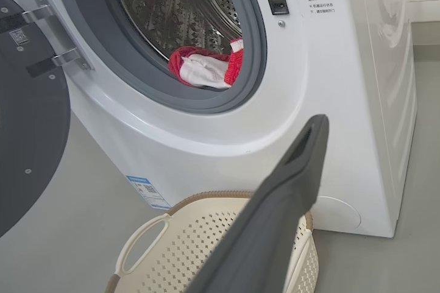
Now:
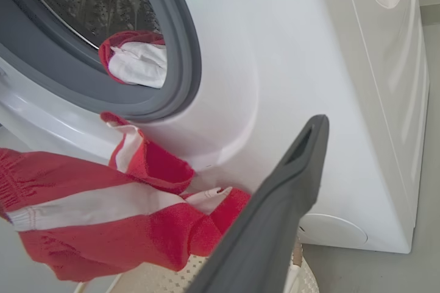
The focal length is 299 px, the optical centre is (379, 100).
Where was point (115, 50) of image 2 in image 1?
[185, 59]
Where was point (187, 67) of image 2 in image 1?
[253, 77]
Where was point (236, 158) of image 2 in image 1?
[273, 146]
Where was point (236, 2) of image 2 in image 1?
[303, 39]
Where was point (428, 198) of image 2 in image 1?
[410, 199]
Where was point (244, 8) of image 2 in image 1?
[307, 43]
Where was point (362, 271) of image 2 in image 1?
[353, 253]
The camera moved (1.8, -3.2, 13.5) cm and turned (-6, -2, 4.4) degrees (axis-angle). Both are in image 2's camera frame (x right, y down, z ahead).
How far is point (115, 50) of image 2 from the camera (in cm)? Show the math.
In image 1: (185, 59)
Lens distortion: too large to triangulate
Estimated depth ≈ 38.4 cm
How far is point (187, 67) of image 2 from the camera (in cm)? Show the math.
In image 1: (253, 77)
Lens distortion: small
With the camera's turn undone = (253, 77) rotated by (6, 2, -4.4) degrees = (261, 55)
Shift in x = 261 − 187 = 74 px
Pixels from centre = 261 − 379 = -118 px
Depth = (focal length × move right − pixels from centre × move ahead) ÷ shift = (299 × 1.8 − (-118) × 13.5) ÷ 74 = (538.2 − (-1593)) ÷ 74 = 2131.2 ÷ 74 = 28.8 cm
